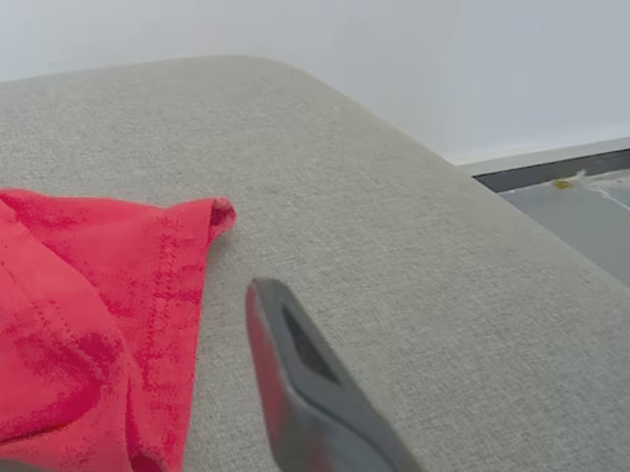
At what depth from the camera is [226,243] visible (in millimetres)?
277

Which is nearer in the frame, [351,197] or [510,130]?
[351,197]

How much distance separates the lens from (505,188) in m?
1.09

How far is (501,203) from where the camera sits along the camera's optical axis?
0.38 m

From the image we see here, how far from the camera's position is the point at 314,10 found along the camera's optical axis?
2.384 feet

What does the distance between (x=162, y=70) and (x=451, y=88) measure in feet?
1.75

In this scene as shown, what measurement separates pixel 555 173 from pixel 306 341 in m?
1.10

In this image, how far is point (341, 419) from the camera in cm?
8.1

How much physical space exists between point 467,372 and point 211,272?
10.1cm

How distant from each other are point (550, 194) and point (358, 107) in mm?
744

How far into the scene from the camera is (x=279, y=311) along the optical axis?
0.10 meters

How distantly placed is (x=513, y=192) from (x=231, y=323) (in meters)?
0.93

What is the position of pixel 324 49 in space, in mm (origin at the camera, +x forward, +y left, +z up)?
(763, -9, 217)

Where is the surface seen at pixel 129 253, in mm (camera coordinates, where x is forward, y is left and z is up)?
(232, 69, -7)

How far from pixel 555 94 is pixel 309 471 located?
3.318 ft

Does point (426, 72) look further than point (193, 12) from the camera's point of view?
Yes

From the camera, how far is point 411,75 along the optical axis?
2.795 feet

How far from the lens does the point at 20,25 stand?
56.3 centimetres

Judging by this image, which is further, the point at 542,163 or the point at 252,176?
the point at 542,163

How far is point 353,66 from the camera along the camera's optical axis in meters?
0.80

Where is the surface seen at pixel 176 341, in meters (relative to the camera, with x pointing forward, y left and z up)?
(0.210, 0.046, -0.036)

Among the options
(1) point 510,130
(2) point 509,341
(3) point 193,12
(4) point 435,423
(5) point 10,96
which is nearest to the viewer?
(4) point 435,423

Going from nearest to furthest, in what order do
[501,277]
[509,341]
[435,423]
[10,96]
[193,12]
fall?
[435,423], [509,341], [501,277], [10,96], [193,12]
